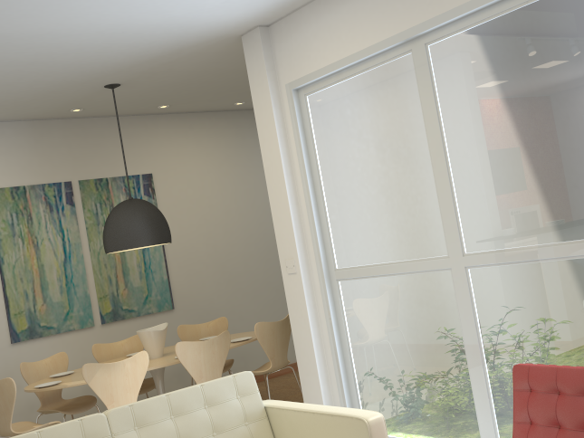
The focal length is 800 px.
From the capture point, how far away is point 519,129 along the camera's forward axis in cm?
441

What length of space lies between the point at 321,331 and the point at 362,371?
45 centimetres

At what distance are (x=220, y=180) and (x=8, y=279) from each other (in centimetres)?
261

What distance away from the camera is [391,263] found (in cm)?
542

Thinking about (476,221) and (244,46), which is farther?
(244,46)

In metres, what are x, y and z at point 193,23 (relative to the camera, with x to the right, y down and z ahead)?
(-0.71, -1.41, 5.76)

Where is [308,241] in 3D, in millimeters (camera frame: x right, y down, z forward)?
(125, 167, 6062)

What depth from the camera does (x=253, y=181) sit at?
961 cm

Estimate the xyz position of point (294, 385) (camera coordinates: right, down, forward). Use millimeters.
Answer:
(33, 1796, 8723)

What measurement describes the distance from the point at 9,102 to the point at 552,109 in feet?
16.5

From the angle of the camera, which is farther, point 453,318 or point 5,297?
point 5,297

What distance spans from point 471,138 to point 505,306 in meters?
1.01

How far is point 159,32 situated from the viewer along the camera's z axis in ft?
19.2

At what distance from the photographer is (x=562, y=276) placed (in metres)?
4.30

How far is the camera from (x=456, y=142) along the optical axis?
481 centimetres

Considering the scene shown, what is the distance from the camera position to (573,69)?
408 cm

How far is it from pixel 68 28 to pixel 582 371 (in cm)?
396

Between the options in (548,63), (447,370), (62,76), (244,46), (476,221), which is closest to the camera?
(548,63)

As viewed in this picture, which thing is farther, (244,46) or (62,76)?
(62,76)

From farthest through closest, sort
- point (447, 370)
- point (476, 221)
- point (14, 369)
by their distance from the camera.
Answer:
point (14, 369) → point (447, 370) → point (476, 221)

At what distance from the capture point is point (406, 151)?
517 centimetres

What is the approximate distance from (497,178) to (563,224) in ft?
1.65

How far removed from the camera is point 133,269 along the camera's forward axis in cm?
861
